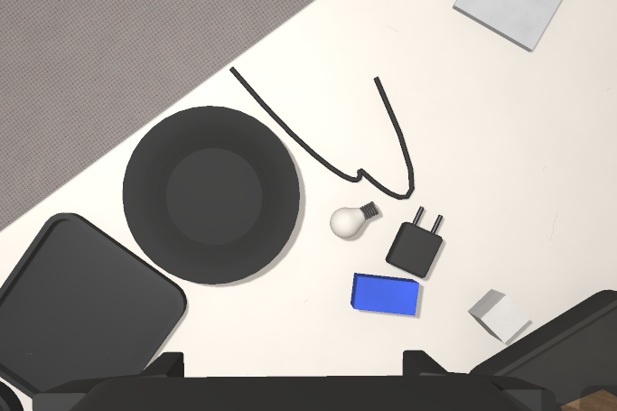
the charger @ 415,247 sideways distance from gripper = Right by 4 inches.
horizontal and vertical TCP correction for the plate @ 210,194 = Left by 3 inches / up by 3 inches.
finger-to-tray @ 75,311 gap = 14 inches.
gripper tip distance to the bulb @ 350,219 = 10 inches.
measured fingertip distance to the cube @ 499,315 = 12 inches.
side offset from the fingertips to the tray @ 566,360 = Right by 10 inches.
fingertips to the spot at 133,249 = Left by 6 inches / up by 1 inch / forward by 11 inches.
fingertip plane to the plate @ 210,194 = 11 inches.
